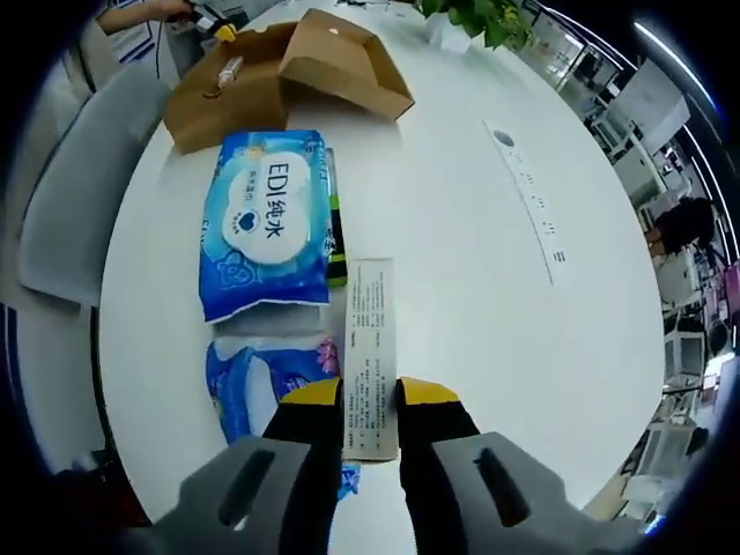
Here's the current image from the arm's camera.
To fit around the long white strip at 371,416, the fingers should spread 0.026 metres.
